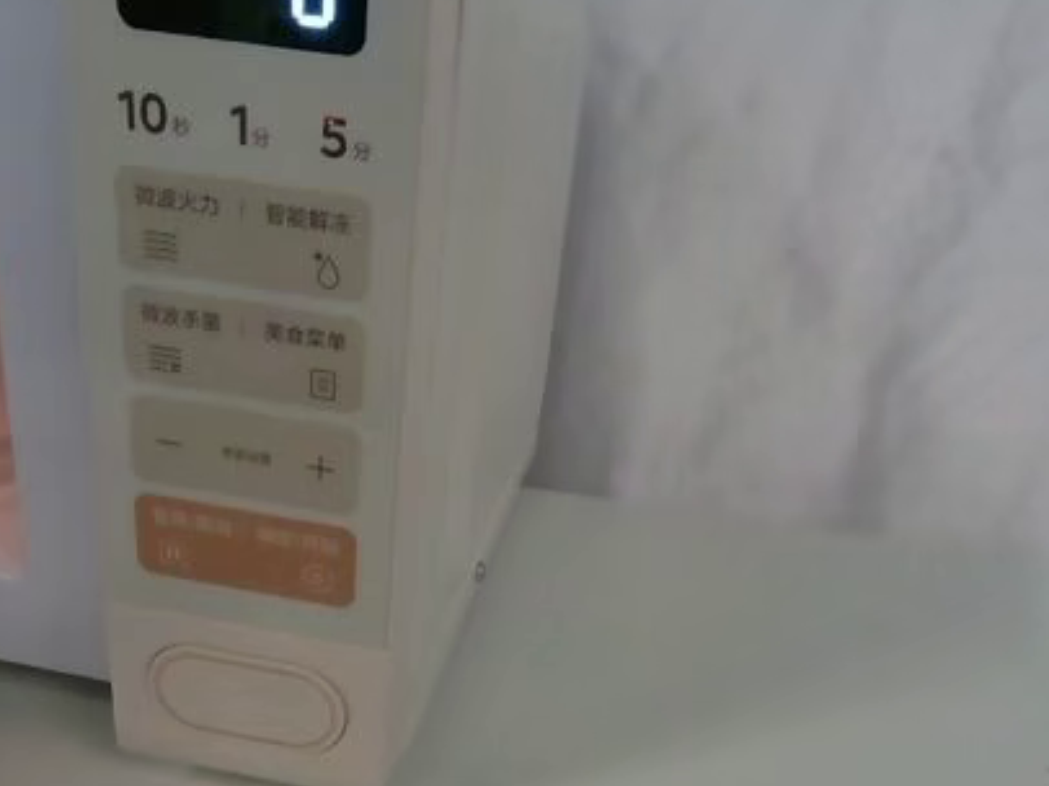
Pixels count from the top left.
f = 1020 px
length of the pill-shaped button (centimetres) = 5.6
